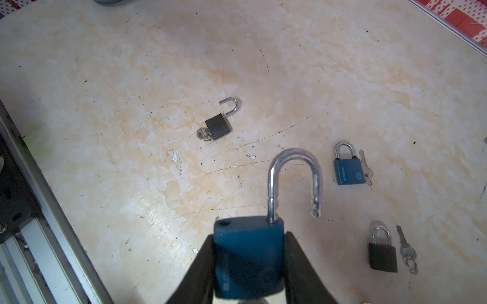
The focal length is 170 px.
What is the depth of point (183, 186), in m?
0.247
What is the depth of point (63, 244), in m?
0.222
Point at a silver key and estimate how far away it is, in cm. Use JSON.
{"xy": [408, 252], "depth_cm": 23.1}
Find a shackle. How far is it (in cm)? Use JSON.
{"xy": [295, 151], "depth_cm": 9.0}
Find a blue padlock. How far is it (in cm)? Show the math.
Location: (349, 171)
Edges: (343, 140), (352, 184)
Apparent span = √((352 - 343)² + (184 - 140)²) = 45 px
Real span ≈ 6.6 cm
Depth = focal length × real span / apparent span = 170 × 6.6 / 45 = 24.9 cm
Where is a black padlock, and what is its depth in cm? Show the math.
Location: (383, 260)
Edges: (368, 251), (395, 248)
Apparent span = √((395 - 368)² + (251 - 248)²) = 27 px
Real span ≈ 3.4 cm
Depth = focal length × real span / apparent span = 170 × 3.4 / 27 = 21.4 cm
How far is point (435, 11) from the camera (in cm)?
38.0
